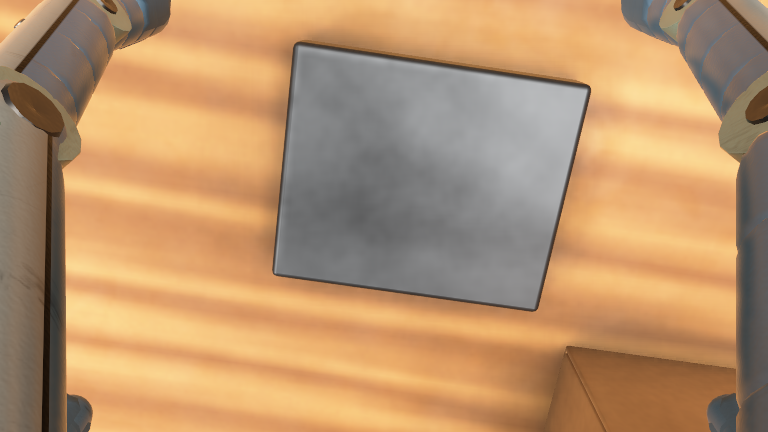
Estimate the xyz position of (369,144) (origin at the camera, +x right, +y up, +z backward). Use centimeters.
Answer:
(-0.6, 3.2, -27.5)

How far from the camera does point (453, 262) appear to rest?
0.29 meters

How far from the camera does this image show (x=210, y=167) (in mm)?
303

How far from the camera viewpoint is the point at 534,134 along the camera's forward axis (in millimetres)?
273

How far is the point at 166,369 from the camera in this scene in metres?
0.34

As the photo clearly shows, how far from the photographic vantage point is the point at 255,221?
0.31m

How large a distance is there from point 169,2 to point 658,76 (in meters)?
0.23

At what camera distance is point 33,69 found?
0.08 m

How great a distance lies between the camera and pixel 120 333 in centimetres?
33.3

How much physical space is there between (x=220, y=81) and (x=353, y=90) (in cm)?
6.7

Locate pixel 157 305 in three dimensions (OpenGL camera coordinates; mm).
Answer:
(-119, -47, -327)

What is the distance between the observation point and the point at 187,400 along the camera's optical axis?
0.34 m

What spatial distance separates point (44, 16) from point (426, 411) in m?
0.30

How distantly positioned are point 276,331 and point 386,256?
8.2 cm

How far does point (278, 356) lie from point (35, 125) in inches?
11.03

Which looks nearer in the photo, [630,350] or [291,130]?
[291,130]

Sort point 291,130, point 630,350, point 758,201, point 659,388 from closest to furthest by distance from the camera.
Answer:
1. point 758,201
2. point 291,130
3. point 659,388
4. point 630,350

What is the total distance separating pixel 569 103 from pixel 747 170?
21.1 cm

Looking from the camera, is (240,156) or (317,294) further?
(317,294)

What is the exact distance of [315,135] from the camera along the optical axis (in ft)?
0.90

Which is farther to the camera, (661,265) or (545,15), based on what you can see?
(661,265)

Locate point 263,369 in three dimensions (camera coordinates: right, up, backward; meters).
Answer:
(-0.065, -0.083, -0.338)

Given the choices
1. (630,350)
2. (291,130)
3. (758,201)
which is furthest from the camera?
(630,350)
